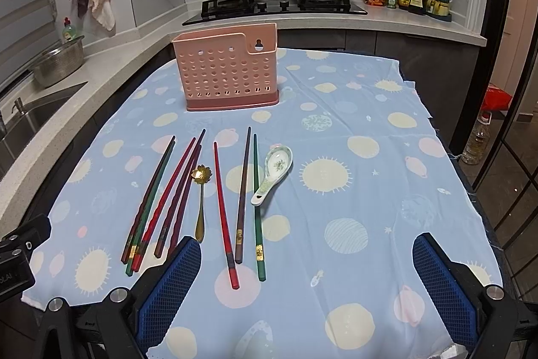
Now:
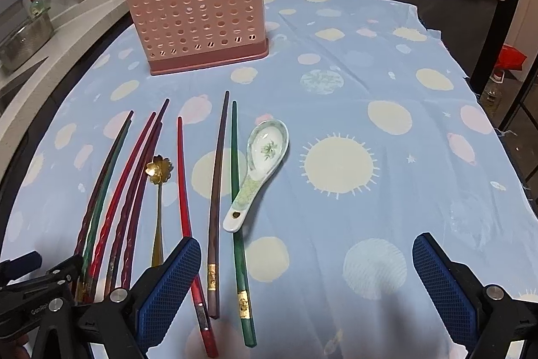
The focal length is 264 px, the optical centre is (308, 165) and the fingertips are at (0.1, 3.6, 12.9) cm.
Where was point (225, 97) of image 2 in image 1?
[248, 131]
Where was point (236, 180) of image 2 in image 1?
[257, 182]
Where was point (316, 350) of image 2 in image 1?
[305, 283]
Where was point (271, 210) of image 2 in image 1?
[279, 200]
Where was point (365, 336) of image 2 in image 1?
[338, 276]
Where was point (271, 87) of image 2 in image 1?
[281, 126]
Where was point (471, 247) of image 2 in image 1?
[417, 227]
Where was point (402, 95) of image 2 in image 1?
[375, 132]
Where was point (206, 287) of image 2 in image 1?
[234, 242]
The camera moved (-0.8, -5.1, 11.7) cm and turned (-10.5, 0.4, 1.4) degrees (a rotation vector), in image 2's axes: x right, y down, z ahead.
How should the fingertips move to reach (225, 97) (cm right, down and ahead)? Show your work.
In image 1: (248, 131)
Lens distortion: too large to triangulate
Estimated depth ≈ 28.9 cm
Right of the camera ≈ -9.7 cm
Down from the camera ≈ -7.9 cm
Offset = (right, down, depth) − fingertips = (-9.7, -7.9, 28.9) − (0.1, 3.6, 12.9) = (-9.8, -11.5, 16.0) cm
Would the fingertips close on that exact spot? no
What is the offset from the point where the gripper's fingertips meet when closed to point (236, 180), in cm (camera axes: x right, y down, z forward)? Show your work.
In image 1: (257, 182)
Lens distortion: small
With the camera's turn undone = (257, 182) rotated by (10.5, -0.4, -1.4) degrees = (255, 135)
Parallax in y = 135 − 180 = -45 px
Pixels from centre = 135 − 165 = -30 px
Depth = (focal length × move down − pixels from centre × move ahead) / parallax = (264 × (-5.1) − (-30) × 11.7) / (-45) = (-1346.4 − (-351)) / (-45) = -995.4 / (-45) = 22.1 cm
Right of the camera = (x − centre x) × depth / focal length = (236 − 308) × 22.1 / 264 = -6.0 cm
Down from the camera = (y − centre y) × depth / focal length = (180 − 165) × 22.1 / 264 = 1.3 cm
Offset = (right, down, depth) − fingertips = (-6.0, 1.3, 22.1) − (0.1, 3.6, 12.9) = (-6.1, -2.3, 9.2) cm
Would the fingertips close on that exact spot? no
